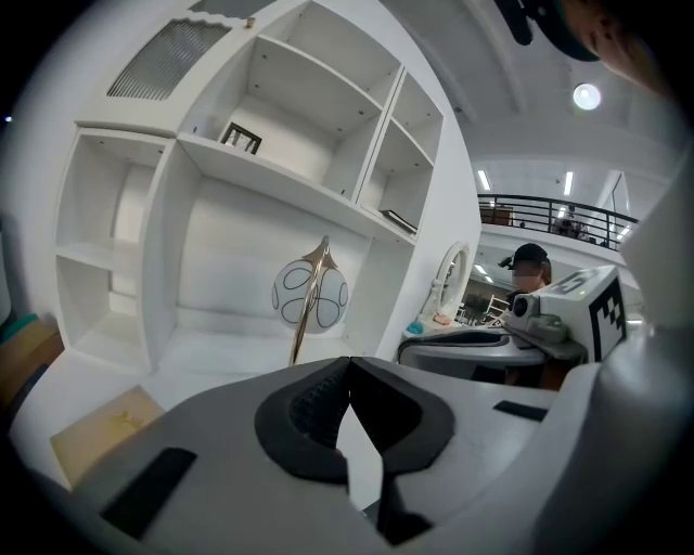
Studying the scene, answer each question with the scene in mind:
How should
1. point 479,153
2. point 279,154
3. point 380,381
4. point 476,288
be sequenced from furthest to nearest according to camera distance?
point 476,288, point 479,153, point 279,154, point 380,381

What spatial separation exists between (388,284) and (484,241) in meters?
4.13

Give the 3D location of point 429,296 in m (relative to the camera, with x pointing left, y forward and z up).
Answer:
(-0.660, 1.238, -0.157)

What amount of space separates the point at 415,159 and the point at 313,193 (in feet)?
1.46

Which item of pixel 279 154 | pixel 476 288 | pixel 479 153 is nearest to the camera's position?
pixel 279 154

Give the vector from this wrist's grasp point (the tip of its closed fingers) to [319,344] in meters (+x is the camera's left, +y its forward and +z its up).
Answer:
(0.134, 0.569, -0.240)

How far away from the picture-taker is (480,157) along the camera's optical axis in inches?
125.22

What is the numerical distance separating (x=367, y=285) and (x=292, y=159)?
0.57 m

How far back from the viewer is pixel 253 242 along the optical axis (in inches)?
19.03

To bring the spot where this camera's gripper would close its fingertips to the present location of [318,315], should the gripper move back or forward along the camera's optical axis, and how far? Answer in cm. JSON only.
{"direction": "forward", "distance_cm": 12.6}

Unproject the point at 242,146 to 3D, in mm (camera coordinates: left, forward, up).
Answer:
(318, 363, 393)

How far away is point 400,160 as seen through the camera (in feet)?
1.81

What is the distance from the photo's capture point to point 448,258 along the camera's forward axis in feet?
4.02

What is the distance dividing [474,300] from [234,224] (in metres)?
7.62

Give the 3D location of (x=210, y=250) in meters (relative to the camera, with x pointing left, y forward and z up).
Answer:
(0.425, 0.417, 0.081)

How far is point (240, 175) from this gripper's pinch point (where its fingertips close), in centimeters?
45.7

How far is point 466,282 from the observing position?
68.23 inches

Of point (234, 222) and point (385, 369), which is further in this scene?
point (234, 222)

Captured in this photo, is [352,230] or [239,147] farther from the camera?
[352,230]

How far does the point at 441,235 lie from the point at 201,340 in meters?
1.50

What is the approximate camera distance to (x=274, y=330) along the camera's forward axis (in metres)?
0.60

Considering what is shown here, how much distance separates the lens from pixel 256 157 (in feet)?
0.80

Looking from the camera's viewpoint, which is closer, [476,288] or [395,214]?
[395,214]

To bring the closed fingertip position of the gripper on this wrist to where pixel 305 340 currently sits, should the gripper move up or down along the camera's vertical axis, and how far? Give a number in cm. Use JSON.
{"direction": "down", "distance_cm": 22.3}

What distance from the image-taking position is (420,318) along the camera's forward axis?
1.21 metres

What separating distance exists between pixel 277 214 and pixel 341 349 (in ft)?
1.97

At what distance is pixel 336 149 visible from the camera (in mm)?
531
